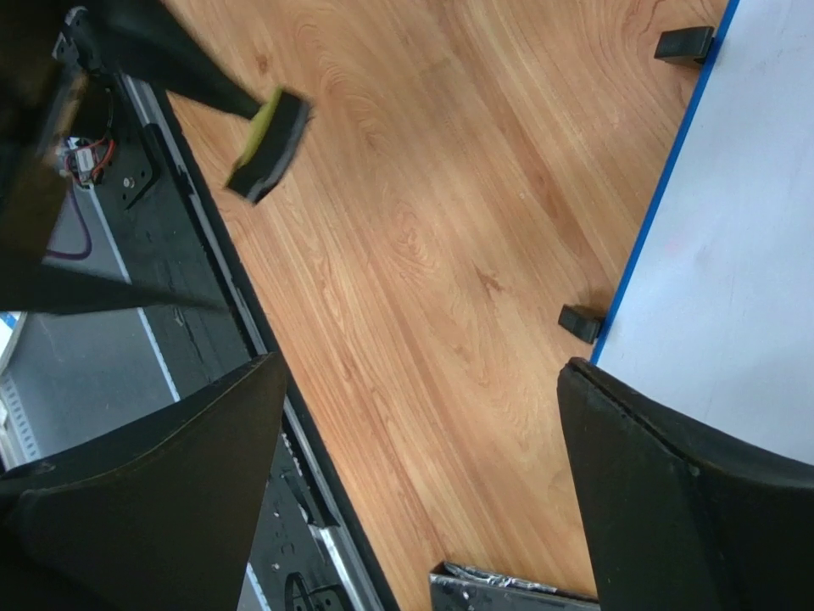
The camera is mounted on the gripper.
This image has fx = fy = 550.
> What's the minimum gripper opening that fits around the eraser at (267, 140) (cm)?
2.0cm
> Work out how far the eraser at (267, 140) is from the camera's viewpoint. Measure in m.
0.219m
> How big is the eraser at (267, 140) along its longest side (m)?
0.053m
